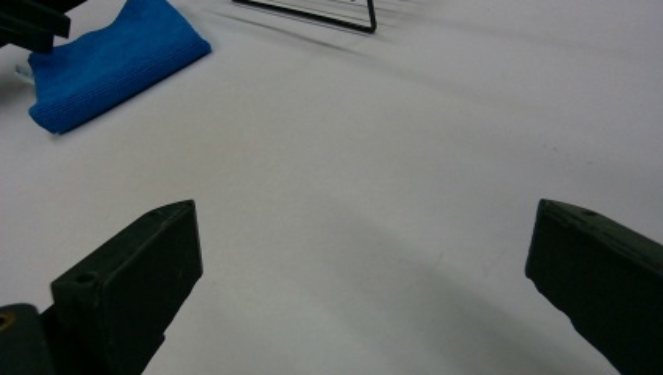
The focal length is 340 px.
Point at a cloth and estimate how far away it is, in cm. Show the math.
Location: (110, 58)
Edges: (36, 100), (184, 18)
Size in the image = √((184 − 36)² + (100 − 18)²) = 169 px
True size ≈ 14.3 cm
Depth = focal length × true size ÷ size in the image = 340 × 14.3 ÷ 169 = 28.8 cm
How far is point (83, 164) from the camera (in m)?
0.251
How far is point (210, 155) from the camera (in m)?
0.223
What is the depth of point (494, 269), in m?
0.137
